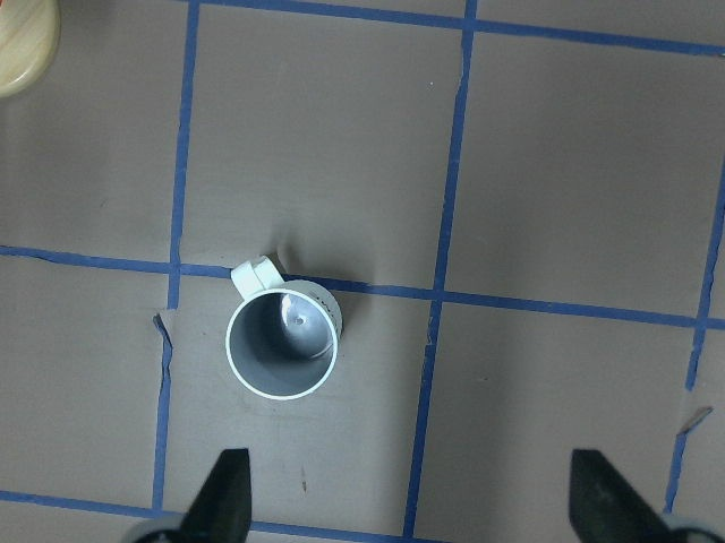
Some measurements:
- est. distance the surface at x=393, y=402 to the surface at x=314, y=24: 34 centimetres
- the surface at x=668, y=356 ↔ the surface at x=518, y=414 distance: 15 centimetres
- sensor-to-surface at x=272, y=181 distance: 47 centimetres
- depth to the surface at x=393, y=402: 49 centimetres
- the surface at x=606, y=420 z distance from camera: 48 centimetres
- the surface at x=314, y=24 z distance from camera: 46 centimetres
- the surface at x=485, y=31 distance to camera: 45 centimetres
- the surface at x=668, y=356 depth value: 48 centimetres
